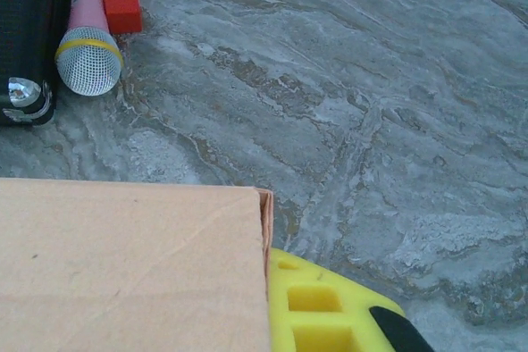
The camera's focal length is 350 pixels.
<question>Which half of the frame is the worse place to drop a tool that must not touch the pink microphone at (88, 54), right or left?</question>
<answer>left</answer>
<question>In a left-to-right scan of the image, is the box at (70, 264) met before or after the midpoint?</question>
<answer>before</answer>
<question>After flipping this image so top swaps with bottom, is the pink microphone on the right or left?</question>
<answer>left</answer>
